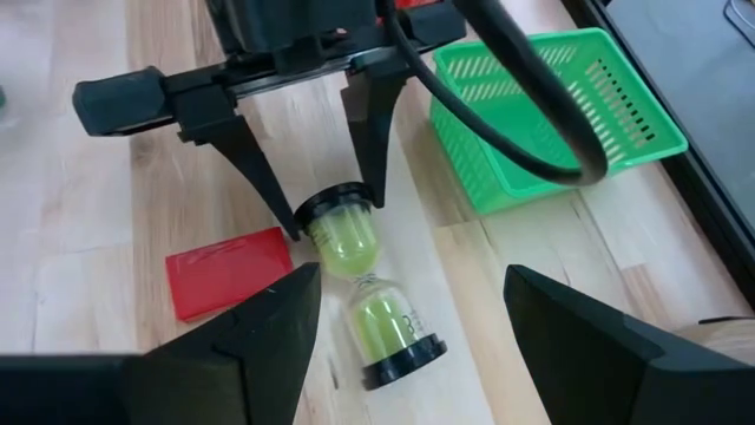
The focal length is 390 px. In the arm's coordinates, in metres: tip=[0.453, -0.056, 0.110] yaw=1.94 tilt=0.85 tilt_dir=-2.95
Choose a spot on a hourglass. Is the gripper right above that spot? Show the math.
Hourglass: pixel (367, 294)
Where the gripper would land: (359, 337)
Error right in the picture ≈ 0.003 m
Error up in the picture ≈ 0.022 m
Picture right, in the arm's axes = (cos(yaw), sin(yaw)) = (cos(1.94), sin(1.94)) = (-0.361, 0.933)
Picture up, in the arm's axes = (-sin(yaw), cos(yaw)) = (-0.933, -0.361)
Move = error right × picture right + error up × picture up = 0.003 × (-0.361, 0.933) + 0.022 × (-0.933, -0.361) = (-0.022, -0.005) m
Goal = tip + move = (0.453, -0.056) + (-0.022, -0.005) = (0.431, -0.061) m
Length of the move = √((-0.022)² + (-0.005)²) = 0.023 m
Lined up (within 0.02 m)? 0.023 ≥ 0.02, so no
